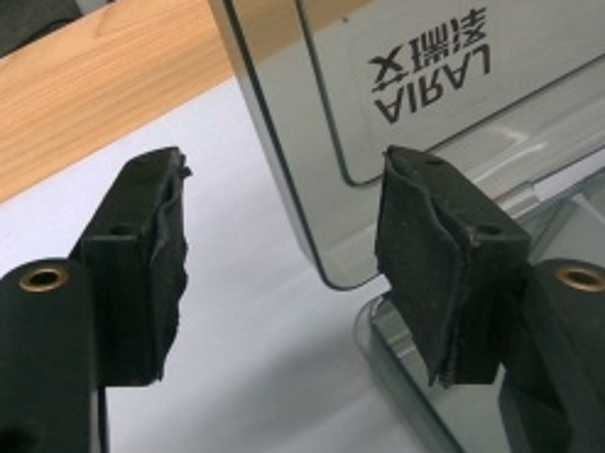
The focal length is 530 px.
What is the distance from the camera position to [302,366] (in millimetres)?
140

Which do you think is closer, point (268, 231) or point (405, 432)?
point (405, 432)

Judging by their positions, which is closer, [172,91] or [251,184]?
[251,184]

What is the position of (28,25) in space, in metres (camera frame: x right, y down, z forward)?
(-0.685, -0.502, 1.241)

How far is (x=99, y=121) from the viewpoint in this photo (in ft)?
0.694

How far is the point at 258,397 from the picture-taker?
137 mm

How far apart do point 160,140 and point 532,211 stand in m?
0.118

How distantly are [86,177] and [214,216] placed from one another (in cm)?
4.9

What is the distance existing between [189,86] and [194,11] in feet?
0.152

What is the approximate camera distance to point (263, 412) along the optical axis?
0.135 metres

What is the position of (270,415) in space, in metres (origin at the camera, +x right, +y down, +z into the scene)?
(-0.008, 0.047, 0.135)

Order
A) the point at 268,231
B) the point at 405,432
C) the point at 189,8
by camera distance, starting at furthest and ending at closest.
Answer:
1. the point at 189,8
2. the point at 268,231
3. the point at 405,432

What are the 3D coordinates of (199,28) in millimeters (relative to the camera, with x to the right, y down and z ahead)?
(-47, -90, 233)

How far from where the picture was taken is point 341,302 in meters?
0.147

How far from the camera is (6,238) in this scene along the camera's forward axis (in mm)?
164

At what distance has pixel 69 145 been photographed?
0.207 metres

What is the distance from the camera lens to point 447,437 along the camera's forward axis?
0.093m

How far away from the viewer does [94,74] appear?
22.4cm

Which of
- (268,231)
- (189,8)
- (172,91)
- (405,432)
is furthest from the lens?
(189,8)

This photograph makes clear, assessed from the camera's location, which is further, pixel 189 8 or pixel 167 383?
pixel 189 8

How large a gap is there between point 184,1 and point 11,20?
1287 millimetres

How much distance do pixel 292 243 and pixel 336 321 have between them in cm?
2.7

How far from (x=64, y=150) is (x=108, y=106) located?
0.087 ft
